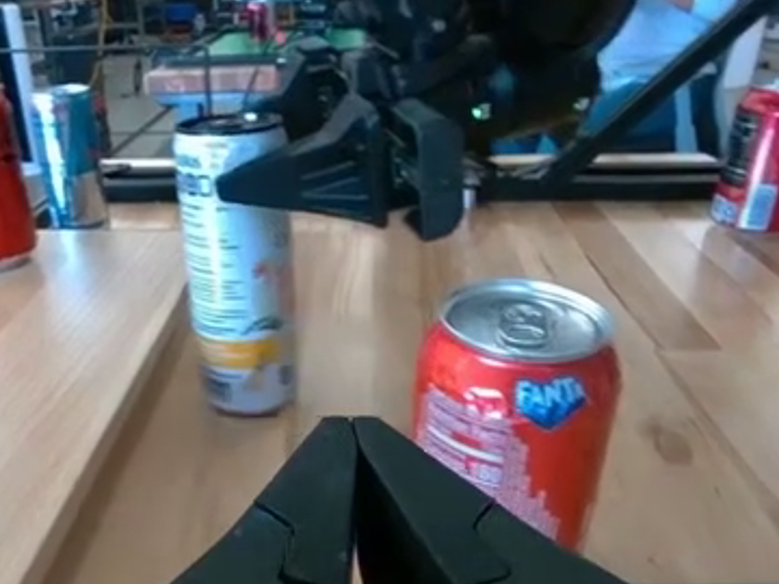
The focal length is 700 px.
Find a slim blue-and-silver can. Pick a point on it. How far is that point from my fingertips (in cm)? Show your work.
Where the fingertips would meet: at (355, 452), depth ≈ 11.0 cm
Slim blue-and-silver can: at (61, 120), depth ≈ 60.4 cm
Ahead = object depth - fingertip depth = 60.4 - 11.0 = 49.4 cm
Right of the fingertips ≈ -20.8 cm
Down from the fingertips ≈ -20.0 cm
Distance = sqrt(ahead^2 + right^2 + down^2) = sqrt(49.4^2 + (-20.8)^2 + (-20.0)^2) = 57.2 cm
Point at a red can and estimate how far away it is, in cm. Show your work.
Location: (518, 377)
Opposite edges: (416, 381), (611, 429)
Apparent size = sqrt((611 - 416)^2 + (429 - 381)^2) = 201 px
Physical size ≈ 6.1 cm
Distance = focal length * physical size / apparent size = 700 * 6.1 / 201 = 21.2 cm
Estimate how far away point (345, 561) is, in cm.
6.3
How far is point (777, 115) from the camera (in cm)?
58.0
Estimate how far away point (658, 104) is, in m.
0.66
